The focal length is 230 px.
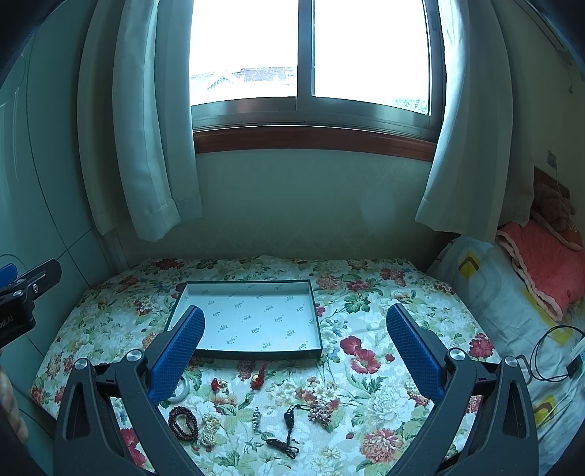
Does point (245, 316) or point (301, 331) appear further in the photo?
point (245, 316)

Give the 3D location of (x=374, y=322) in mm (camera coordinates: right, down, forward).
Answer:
(188, 181, 483)

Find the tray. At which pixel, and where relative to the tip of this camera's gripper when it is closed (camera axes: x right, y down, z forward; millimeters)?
(252, 322), offset (-97, 140, 355)

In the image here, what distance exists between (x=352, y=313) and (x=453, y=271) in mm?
451

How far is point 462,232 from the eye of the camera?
0.586m

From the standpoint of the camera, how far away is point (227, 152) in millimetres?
624

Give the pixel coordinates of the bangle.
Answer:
(185,385)

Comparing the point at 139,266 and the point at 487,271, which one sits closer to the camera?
the point at 487,271

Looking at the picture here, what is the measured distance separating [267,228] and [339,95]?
54.3 cm

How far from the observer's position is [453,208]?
550 mm

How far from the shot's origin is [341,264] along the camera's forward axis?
2.359 ft

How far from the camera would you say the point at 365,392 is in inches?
13.00

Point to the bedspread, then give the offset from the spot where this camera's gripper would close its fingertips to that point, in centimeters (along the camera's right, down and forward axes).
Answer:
(366, 293), offset (18.9, 9.2, 44.1)

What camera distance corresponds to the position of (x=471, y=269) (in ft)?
1.874

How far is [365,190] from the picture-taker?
0.702m

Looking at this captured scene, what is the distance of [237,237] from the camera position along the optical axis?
0.761m

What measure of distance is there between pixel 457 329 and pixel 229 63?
1105mm

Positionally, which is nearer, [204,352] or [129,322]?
[204,352]

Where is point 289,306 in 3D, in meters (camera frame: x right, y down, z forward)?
(-0.014, 0.149, 0.532)

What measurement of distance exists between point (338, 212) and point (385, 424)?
62.6cm
